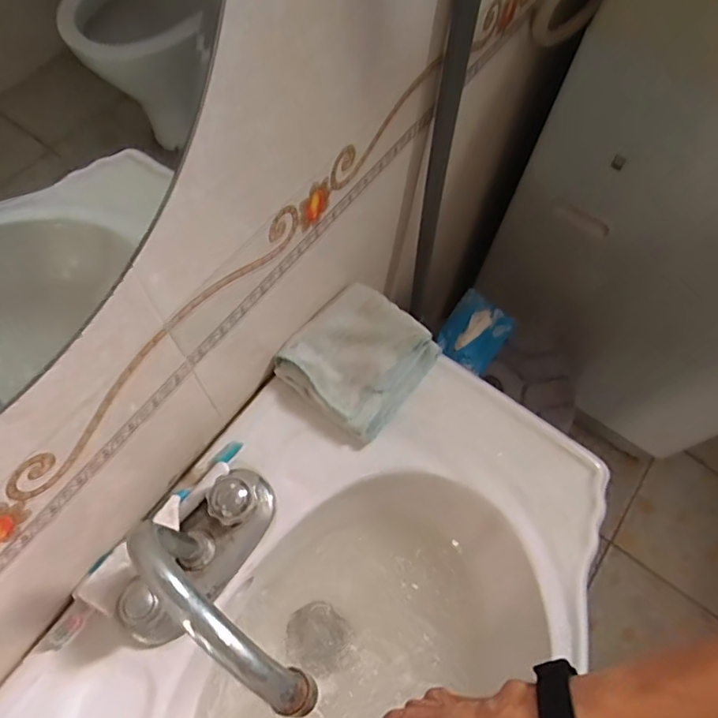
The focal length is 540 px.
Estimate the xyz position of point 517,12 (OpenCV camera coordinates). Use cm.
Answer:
(15.5, -34.0, 53.1)

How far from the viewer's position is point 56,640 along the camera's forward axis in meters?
0.432

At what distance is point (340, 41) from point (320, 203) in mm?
125

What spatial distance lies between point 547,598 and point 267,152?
16.89 inches

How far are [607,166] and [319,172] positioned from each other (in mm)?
503

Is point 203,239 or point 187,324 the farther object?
point 187,324

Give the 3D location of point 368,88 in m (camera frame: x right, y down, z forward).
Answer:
(0.007, -0.191, 0.383)

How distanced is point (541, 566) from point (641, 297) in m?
0.625

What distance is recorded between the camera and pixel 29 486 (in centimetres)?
31.8

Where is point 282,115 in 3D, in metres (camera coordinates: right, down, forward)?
(-0.044, -0.142, 0.315)

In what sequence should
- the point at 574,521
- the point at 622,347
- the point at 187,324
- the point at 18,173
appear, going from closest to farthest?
the point at 187,324 < the point at 574,521 < the point at 622,347 < the point at 18,173

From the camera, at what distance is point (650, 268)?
0.864 metres

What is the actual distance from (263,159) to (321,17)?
0.267 ft

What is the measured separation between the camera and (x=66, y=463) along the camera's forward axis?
339mm

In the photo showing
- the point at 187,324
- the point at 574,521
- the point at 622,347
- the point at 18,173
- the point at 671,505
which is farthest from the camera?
the point at 18,173

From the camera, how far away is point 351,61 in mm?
339

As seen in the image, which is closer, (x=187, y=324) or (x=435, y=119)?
(x=187, y=324)

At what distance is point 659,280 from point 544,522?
57.3cm

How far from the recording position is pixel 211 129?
0.907ft

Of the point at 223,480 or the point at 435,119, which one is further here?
the point at 435,119

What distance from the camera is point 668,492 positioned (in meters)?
1.285

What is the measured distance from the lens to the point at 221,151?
0.958 feet

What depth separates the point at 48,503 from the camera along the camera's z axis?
34.6 cm
